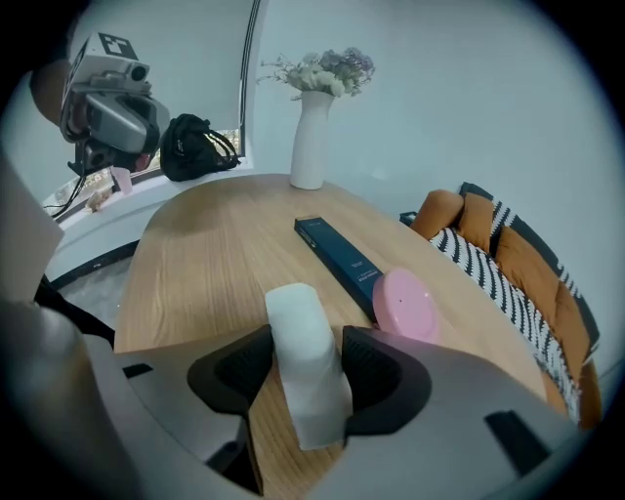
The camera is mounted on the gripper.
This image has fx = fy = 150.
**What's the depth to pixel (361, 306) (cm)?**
13.2

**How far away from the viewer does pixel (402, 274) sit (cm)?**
12.9

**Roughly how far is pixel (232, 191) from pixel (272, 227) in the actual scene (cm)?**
19.4

